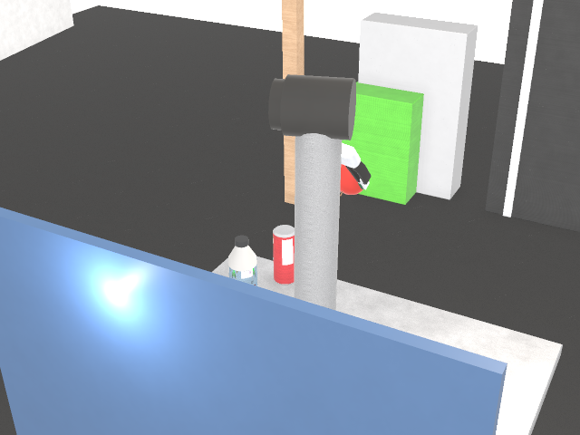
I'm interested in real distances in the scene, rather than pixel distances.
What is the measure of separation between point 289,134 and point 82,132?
152.85 inches

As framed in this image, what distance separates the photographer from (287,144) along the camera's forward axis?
3756 mm

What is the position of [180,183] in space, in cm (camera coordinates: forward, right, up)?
(412.1, -58.0, 18.1)

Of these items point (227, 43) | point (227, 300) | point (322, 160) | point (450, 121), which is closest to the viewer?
point (227, 300)

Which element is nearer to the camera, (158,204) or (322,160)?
(322,160)

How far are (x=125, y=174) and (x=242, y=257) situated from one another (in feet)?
8.875

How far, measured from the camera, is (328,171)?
1.096 metres

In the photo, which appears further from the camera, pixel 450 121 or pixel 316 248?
pixel 450 121

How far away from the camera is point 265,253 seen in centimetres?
350.4

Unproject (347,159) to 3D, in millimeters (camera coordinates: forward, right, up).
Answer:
(1398, 104, 104)

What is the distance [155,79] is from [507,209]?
2.882m

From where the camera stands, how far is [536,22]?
3.301 m

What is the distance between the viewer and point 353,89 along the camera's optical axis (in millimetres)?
1074

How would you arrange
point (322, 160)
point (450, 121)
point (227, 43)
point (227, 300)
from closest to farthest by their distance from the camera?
point (227, 300)
point (322, 160)
point (450, 121)
point (227, 43)

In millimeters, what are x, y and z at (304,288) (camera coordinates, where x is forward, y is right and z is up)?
(1181, 21, -108)

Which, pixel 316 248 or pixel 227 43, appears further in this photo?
pixel 227 43

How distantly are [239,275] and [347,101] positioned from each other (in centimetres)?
71.5

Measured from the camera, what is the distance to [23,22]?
6167mm

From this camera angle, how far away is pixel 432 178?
3918 millimetres

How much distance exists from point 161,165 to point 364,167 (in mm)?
3002

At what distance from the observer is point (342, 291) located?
1.756m

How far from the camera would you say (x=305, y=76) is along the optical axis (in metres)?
1.073

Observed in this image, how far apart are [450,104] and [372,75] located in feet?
1.358
